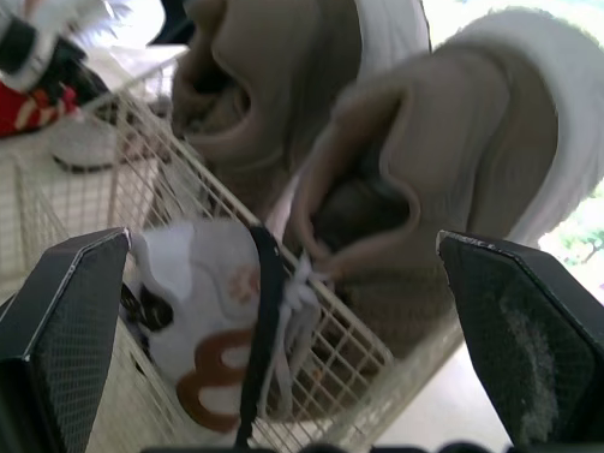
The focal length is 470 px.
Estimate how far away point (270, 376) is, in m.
0.215
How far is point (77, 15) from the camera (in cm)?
37.4
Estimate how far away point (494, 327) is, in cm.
8.0
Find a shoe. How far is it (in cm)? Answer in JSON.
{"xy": [484, 138], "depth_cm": 15.9}
